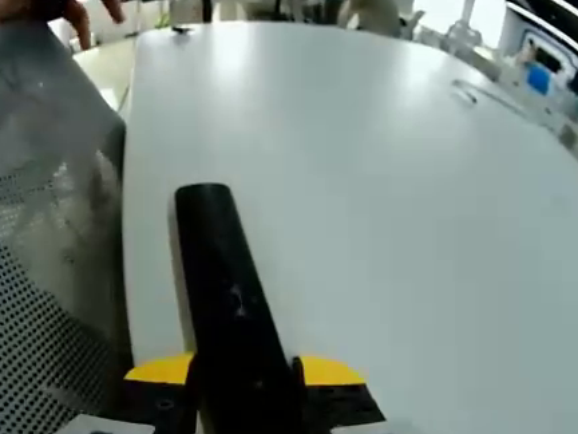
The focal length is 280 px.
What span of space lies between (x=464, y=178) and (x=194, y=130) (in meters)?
0.274

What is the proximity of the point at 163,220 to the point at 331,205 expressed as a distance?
0.112 metres

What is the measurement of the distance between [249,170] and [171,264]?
9.3 cm

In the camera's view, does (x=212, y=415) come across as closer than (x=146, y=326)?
Yes

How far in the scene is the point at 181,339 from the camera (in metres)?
0.121

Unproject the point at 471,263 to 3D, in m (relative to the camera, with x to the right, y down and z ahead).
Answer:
(0.142, 0.034, 0.183)

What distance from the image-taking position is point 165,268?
14.4 centimetres

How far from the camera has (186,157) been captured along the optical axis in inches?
8.15

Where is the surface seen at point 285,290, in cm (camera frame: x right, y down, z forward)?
(-0.1, 3.9, 15.0)

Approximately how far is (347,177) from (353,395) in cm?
17.0

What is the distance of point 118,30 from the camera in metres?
2.515

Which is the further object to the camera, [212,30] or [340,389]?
[212,30]

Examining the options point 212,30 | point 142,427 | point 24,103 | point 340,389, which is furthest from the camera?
point 212,30

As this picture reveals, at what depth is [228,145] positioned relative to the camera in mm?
225

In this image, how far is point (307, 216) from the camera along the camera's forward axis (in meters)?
0.187

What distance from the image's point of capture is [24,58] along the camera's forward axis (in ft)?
0.359

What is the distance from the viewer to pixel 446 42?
76.86 inches

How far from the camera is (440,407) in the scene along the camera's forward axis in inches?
4.45

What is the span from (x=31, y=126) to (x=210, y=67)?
10.94 inches

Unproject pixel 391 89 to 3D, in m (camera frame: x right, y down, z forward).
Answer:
(0.164, -0.194, 0.386)

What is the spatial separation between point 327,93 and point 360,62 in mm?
212

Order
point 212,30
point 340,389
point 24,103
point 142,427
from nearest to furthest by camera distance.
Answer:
1. point 142,427
2. point 340,389
3. point 24,103
4. point 212,30
